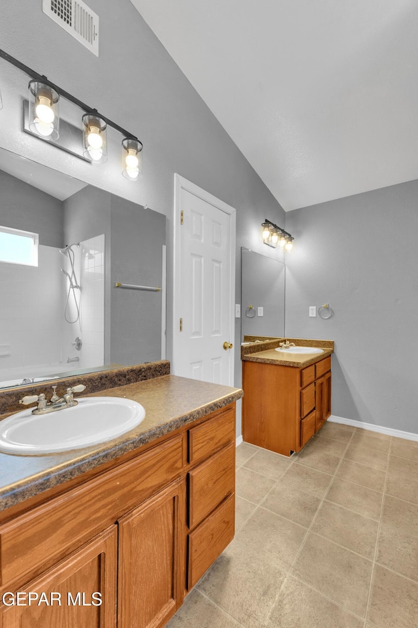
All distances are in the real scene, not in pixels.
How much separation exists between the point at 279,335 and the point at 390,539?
79.3 inches

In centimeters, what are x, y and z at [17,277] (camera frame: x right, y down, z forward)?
(-75, -14, 109)

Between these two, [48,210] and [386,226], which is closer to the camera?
[48,210]

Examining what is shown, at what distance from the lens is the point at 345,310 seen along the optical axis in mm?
3020

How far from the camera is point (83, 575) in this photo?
740 mm

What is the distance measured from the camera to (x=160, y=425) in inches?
35.6

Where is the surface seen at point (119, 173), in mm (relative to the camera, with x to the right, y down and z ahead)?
(-475, -746, 1479)

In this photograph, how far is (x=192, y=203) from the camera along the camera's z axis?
2.00 metres

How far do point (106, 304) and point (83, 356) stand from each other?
0.28m

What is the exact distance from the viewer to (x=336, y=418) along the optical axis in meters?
3.06

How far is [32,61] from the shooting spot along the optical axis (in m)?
1.12

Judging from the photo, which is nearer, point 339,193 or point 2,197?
point 2,197

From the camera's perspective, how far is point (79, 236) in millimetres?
1281

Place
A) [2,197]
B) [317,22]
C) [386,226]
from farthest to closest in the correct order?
1. [386,226]
2. [317,22]
3. [2,197]

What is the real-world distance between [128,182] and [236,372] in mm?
1729

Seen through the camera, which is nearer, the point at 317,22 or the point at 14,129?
the point at 14,129

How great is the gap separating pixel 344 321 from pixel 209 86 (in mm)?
2473

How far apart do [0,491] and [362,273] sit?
3.22 meters

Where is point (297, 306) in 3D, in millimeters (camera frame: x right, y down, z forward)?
(1067, -91, 3350)

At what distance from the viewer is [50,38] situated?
1176 millimetres

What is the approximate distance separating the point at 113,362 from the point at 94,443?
0.69m

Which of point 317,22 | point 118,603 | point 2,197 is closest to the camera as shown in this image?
point 118,603

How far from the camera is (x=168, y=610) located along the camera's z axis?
3.27ft
